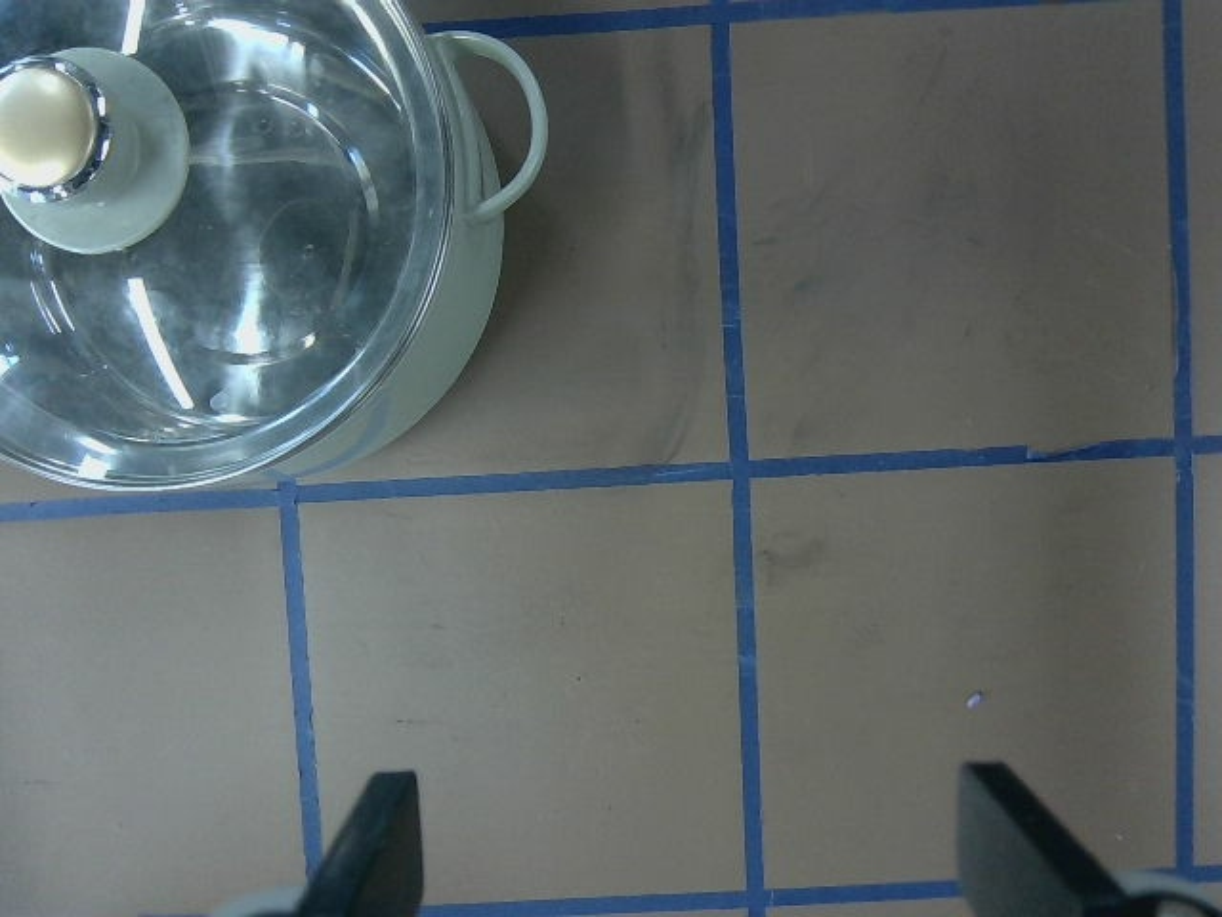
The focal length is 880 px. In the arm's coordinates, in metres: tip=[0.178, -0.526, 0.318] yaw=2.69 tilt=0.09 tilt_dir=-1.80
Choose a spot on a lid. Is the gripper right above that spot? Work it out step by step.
Lid: at (226, 172)
Going straight down, the gripper lands at: (651, 562)
Error right in the image ≈ -0.178 m
Error up in the image ≈ 0.179 m
Image right, in the arm's axes = (cos(yaw), sin(yaw)) = (cos(2.69), sin(2.69)) = (-0.900, 0.436)
Image up, in the arm's axes = (-sin(yaw), cos(yaw)) = (-0.436, -0.900)
Move = error right · image right + error up · image up = -0.178 · (-0.900, 0.436) + 0.179 · (-0.436, -0.900) = (0.082, -0.239) m
Target = tip + move = (0.178, -0.526) + (0.082, -0.239) = (0.260, -0.765) m
Length of the move = √(0.082² + (-0.239)²) = 0.253 m
Lined up (within 0.02 m)? 0.253 ≥ 0.02, so no
